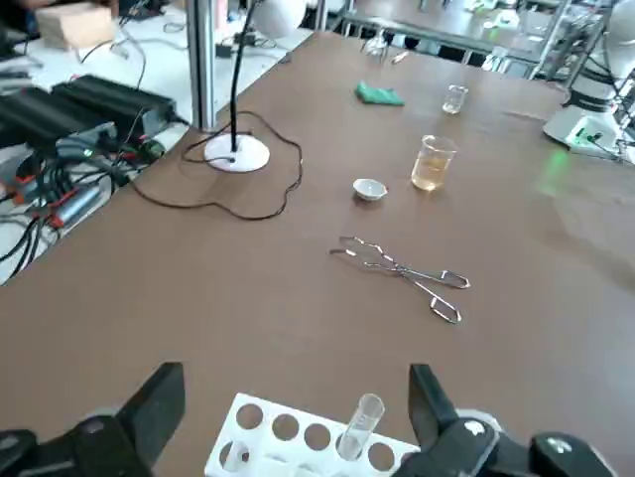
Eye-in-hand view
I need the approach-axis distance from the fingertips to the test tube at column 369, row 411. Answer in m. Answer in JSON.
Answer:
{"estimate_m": 0.123}
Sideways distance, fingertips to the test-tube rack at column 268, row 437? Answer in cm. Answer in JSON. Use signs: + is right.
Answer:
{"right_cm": -3.7}
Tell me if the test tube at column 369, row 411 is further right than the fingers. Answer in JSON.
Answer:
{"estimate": true}
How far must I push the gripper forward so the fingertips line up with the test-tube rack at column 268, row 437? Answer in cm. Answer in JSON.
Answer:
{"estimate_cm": 15.1}
